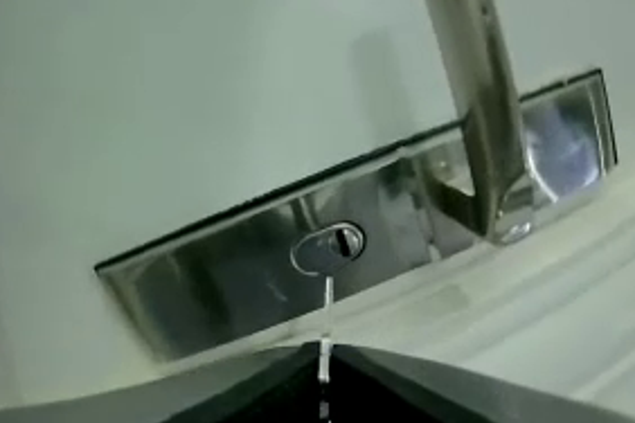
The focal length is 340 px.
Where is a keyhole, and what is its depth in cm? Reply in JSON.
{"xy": [329, 246], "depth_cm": 17.7}
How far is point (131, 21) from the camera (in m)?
0.154
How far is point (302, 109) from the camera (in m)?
0.174
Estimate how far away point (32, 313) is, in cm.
17.5
